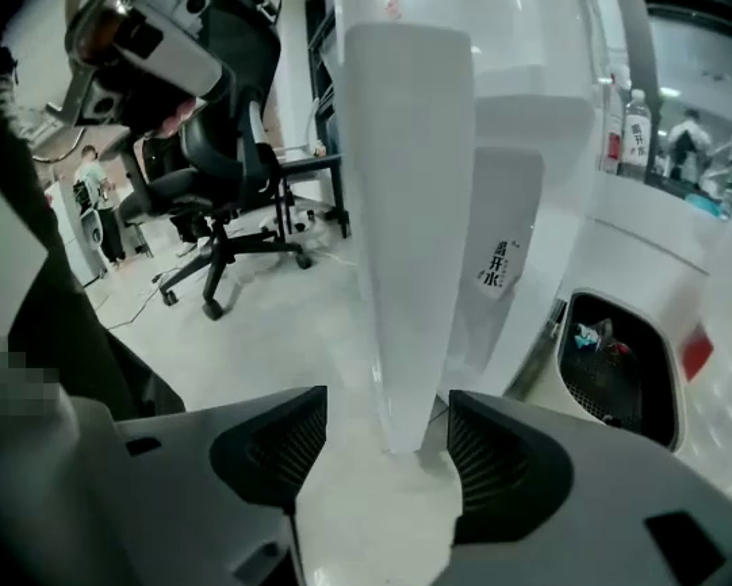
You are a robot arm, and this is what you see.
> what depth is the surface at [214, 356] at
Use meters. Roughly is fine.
Roughly 0.47 m.
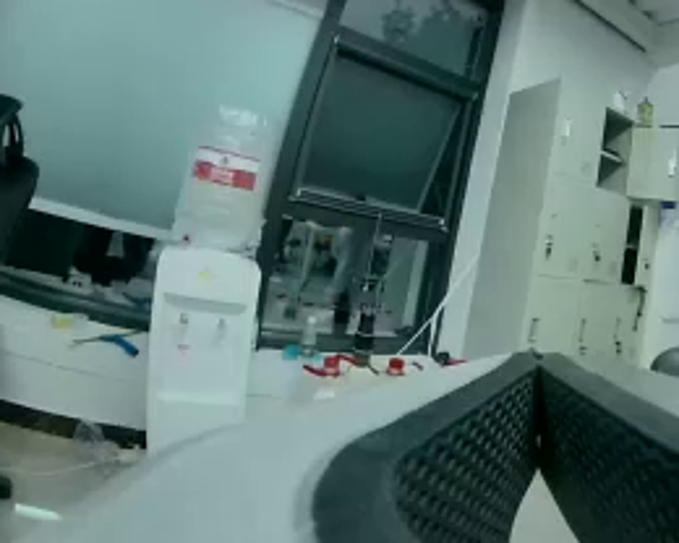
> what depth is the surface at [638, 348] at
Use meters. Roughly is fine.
Roughly 1.71 m.
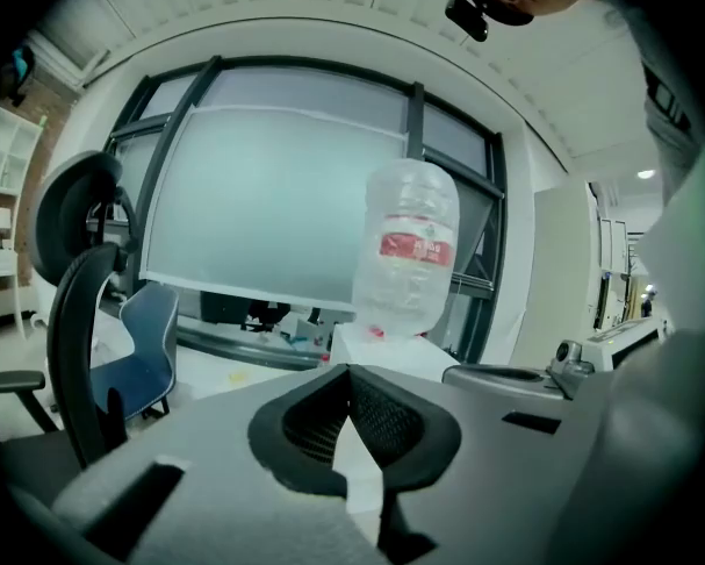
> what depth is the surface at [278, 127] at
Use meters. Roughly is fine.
Roughly 0.83 m.
